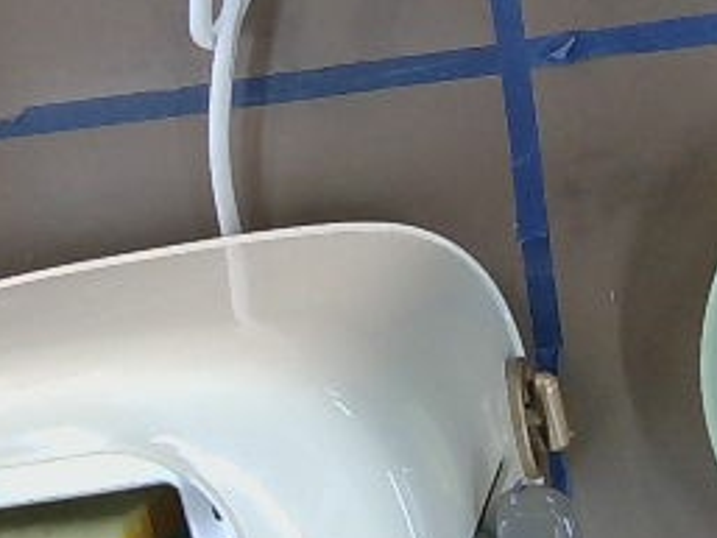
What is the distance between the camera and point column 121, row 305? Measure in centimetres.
That's 38.8 cm.
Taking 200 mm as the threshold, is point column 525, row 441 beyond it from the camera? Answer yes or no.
yes
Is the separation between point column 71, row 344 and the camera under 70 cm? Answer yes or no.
yes
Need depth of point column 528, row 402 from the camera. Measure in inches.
15.9 in.
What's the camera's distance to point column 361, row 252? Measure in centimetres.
The depth is 40.7 cm.
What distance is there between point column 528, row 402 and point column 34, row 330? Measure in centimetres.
Approximately 14.8 cm.
